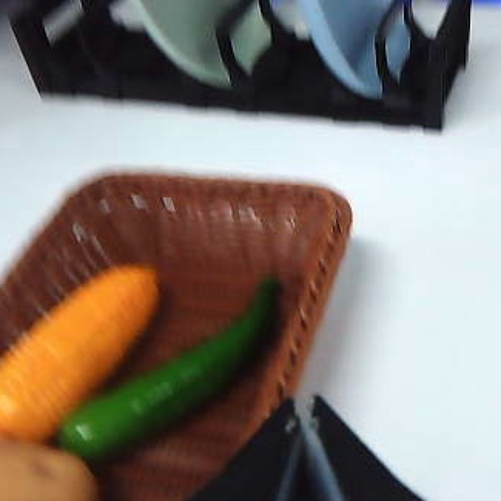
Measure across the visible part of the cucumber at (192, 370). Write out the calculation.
True size: about 13.7 cm
Opposite edges: (73, 452), (274, 315)
Size in pixels = sqrt((274 - 73)^2 + (452 - 315)^2) = 243 px
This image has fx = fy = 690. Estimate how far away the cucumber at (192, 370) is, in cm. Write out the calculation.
Distance = focal length * true size / size in pixels = 690 * 13.7 / 243 = 38.9 cm
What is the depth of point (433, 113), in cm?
57.6
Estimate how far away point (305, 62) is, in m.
0.651
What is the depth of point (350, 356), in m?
0.424
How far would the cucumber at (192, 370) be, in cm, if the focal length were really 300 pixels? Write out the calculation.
Distance = focal length * true size / size in pixels = 300 * 13.7 / 243 = 16.9 cm
